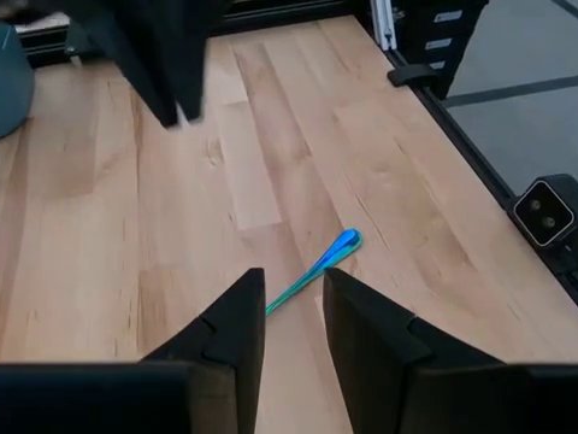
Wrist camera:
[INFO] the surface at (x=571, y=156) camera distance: 163.7 centimetres
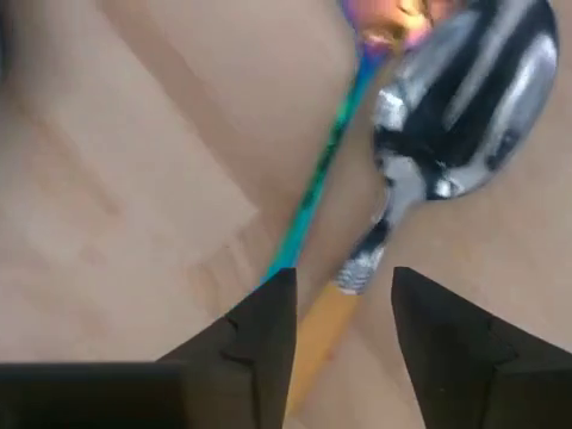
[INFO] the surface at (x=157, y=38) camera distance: 13.7 centimetres
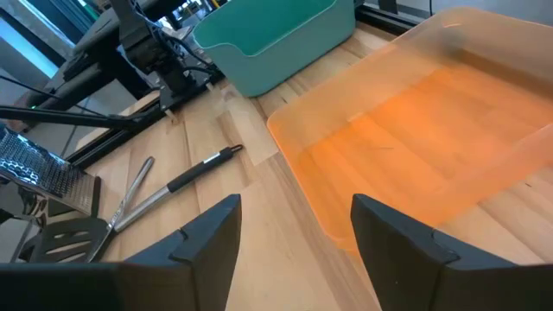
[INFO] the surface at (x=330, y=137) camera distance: 36.1 centimetres
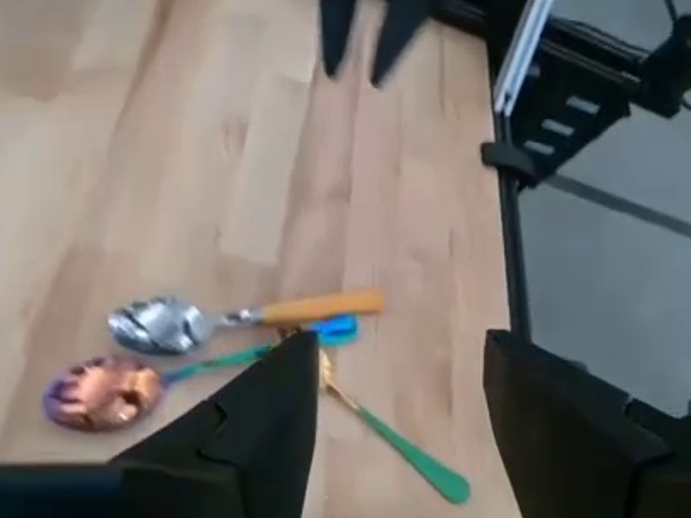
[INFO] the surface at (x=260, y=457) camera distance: 6.4 centimetres
